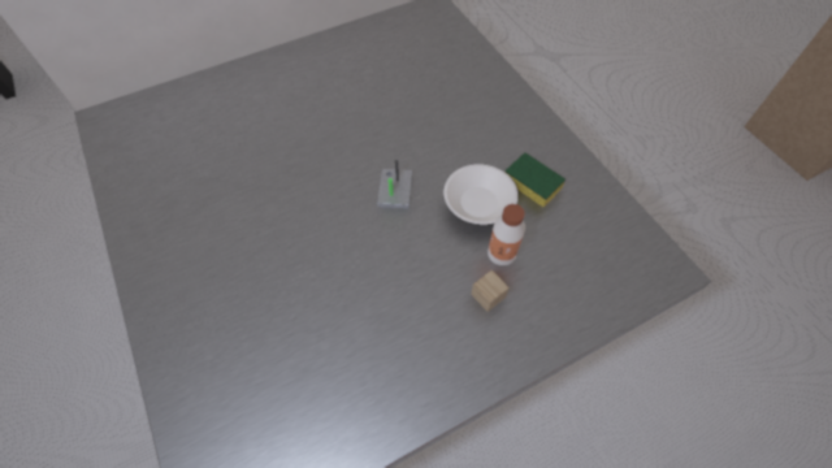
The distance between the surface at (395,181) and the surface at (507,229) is 23.4 cm.
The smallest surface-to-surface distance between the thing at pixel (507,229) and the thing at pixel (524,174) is 9.2 cm.
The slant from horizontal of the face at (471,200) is 0°.
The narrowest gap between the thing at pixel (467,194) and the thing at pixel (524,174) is 1.0 cm.
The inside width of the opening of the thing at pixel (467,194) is 10.9 cm.
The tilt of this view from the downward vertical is 31°.
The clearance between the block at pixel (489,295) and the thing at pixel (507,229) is 3.2 cm.
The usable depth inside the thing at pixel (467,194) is 2.4 cm.
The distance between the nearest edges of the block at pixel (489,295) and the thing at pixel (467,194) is 8.2 cm.
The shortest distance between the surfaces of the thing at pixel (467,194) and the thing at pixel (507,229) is 1.7 cm.
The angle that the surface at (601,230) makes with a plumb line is 90°.
